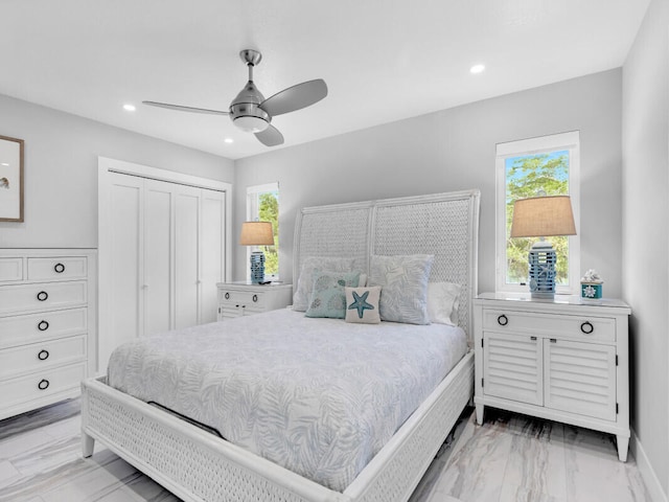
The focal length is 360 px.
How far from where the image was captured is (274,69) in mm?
2445

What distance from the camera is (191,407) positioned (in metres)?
1.58

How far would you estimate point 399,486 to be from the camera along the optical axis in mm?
1433

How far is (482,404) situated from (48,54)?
365 cm

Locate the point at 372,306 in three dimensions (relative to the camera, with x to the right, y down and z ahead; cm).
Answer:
(27, 40, 256)

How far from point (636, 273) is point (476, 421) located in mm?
1380

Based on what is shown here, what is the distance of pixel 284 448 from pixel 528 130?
9.19ft

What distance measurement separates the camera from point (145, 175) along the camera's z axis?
377 centimetres

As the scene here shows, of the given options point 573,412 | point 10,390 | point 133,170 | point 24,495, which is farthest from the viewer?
point 133,170

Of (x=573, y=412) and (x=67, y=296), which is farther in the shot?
(x=67, y=296)

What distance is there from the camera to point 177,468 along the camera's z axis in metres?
1.58

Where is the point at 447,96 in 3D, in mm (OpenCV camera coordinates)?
(921, -1252, 2889)

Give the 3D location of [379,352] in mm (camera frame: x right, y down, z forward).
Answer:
(231, 517, 1806)

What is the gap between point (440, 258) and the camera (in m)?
2.99

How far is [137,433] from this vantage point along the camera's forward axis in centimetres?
176

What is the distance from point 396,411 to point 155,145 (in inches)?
147

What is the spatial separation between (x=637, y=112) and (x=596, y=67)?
60cm

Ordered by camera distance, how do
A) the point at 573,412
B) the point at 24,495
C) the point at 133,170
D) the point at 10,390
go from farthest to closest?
1. the point at 133,170
2. the point at 10,390
3. the point at 573,412
4. the point at 24,495

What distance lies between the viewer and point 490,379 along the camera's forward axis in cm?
242

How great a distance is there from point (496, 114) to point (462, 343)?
1.85 metres

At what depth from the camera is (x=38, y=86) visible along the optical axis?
266 cm

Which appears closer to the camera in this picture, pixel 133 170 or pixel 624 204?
pixel 624 204
